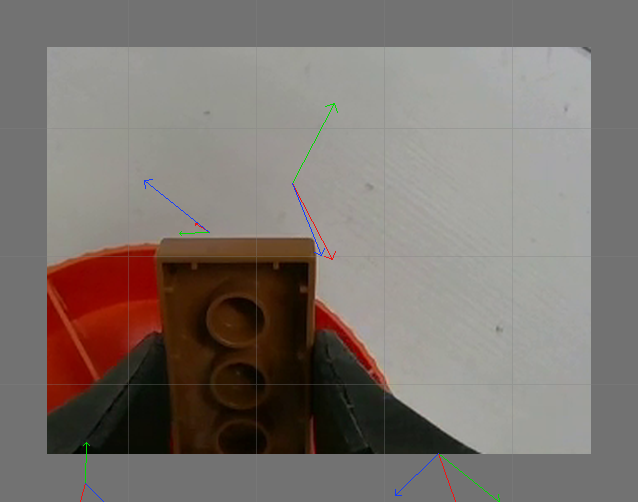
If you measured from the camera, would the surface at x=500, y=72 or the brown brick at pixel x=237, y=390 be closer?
brown brick at pixel x=237, y=390
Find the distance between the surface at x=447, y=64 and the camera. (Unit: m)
0.359
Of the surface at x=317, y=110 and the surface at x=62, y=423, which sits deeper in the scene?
surface at x=317, y=110
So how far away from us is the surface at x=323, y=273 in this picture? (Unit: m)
0.308
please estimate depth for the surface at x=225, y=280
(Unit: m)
0.136
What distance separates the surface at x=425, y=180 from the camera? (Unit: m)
0.336
